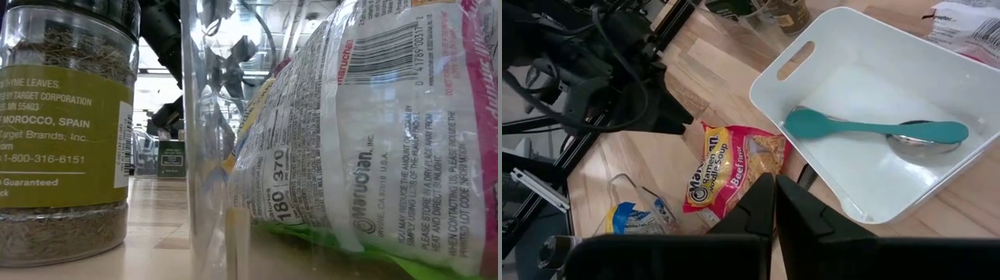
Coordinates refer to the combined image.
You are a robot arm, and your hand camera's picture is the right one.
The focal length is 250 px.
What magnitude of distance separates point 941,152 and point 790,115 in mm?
159

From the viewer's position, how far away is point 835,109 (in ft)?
1.011

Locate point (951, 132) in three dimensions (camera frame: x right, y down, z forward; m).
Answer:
(0.170, -0.008, 0.213)

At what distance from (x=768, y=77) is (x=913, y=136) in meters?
0.156

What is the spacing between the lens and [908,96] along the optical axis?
268mm

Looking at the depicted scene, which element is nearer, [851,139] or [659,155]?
[851,139]

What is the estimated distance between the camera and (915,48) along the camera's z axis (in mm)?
231

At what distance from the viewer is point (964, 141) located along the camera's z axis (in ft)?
0.726

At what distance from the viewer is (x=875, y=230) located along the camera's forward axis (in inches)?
9.46

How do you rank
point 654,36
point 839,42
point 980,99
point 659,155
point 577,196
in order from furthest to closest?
1. point 654,36
2. point 577,196
3. point 659,155
4. point 839,42
5. point 980,99

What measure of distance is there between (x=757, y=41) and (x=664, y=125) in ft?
0.809

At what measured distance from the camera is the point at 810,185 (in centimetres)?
29.2

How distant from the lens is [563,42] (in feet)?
0.864

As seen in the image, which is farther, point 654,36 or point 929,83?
point 654,36

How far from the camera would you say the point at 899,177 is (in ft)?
0.803

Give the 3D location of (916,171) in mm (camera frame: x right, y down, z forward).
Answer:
(157, 29, 238)

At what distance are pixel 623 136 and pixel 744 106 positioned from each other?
0.338 m
